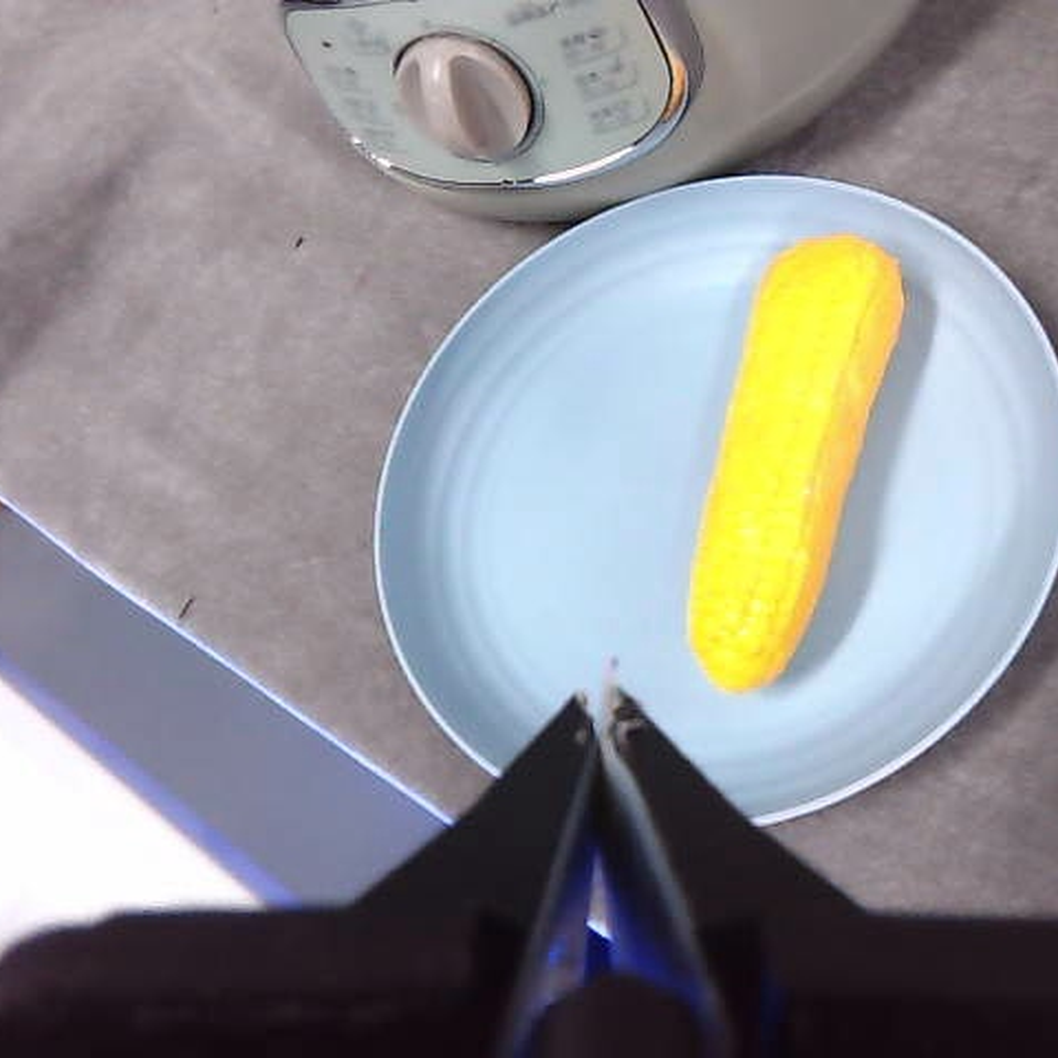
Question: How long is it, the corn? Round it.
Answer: 5 in.

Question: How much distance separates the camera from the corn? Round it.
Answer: 10 in.

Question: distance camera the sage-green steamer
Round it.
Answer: 11 in.

